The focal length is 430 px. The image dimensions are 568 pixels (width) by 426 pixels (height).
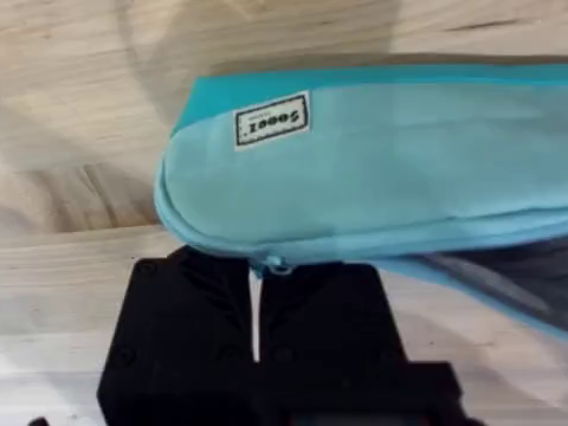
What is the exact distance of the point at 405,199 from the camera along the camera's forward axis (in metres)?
0.151

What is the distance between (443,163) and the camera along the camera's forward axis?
0.154 meters

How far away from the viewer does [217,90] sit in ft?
0.663

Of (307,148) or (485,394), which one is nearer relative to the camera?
(307,148)

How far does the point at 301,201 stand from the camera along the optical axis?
161 mm

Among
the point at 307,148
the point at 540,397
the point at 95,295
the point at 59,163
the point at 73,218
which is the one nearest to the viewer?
the point at 307,148

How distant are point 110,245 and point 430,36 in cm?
22.2

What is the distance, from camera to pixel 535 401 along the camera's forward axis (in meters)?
0.338

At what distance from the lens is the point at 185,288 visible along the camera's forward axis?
153 millimetres

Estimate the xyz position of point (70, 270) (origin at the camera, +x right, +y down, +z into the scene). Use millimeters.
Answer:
(-149, 40, 293)

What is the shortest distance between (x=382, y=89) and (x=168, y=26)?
0.106 m

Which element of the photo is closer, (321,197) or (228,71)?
(321,197)

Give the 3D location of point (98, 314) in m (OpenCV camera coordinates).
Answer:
(-0.138, 0.075, 0.314)

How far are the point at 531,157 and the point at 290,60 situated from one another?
11.4 cm

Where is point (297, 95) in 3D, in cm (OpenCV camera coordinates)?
(0.6, -5.1, 18.6)

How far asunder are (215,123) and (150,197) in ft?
0.287

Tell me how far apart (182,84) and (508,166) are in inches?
6.02

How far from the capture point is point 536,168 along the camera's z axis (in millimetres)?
147

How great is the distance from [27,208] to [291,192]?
196 millimetres

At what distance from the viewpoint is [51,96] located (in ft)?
0.739

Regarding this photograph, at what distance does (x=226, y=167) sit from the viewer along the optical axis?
7.09 inches

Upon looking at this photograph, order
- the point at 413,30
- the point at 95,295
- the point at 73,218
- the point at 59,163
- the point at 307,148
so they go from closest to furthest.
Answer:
the point at 307,148 → the point at 413,30 → the point at 59,163 → the point at 73,218 → the point at 95,295

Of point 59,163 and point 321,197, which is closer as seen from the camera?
point 321,197
